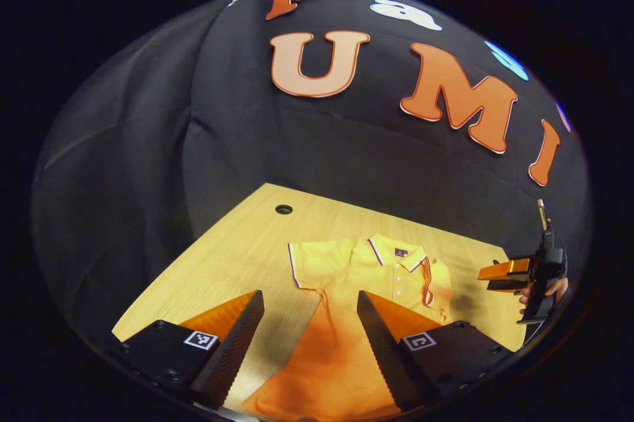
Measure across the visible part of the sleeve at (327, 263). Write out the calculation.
Real size ≈ 13.2 cm
Opposite edges: (291, 267), (349, 262)
Size in the image = √((349 - 291)² + (267 - 262)²) = 58 px
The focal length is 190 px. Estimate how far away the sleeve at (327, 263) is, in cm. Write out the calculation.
Depth = focal length × real size / size in the image = 190 × 13.2 / 58 = 43.2 cm
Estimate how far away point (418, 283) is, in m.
0.368
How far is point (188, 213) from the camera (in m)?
0.682
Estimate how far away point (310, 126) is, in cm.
54.4
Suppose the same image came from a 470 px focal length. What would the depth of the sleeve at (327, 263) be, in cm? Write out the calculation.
Depth = focal length × real size / size in the image = 470 × 13.2 / 58 = 107.0 cm
